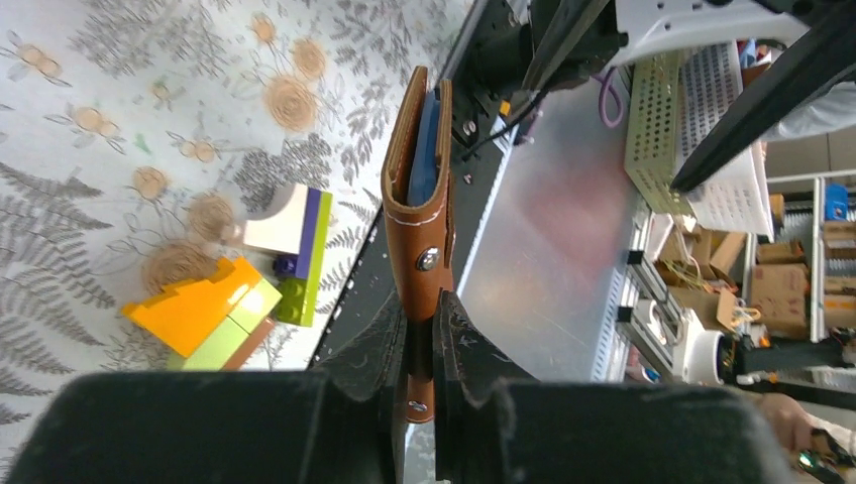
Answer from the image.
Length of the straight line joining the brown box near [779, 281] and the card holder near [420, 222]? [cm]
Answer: 421.3 cm
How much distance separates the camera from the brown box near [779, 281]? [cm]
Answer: 331.5 cm
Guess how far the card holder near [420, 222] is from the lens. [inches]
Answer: 3.8 in
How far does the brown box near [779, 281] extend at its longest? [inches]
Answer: 21.1 in
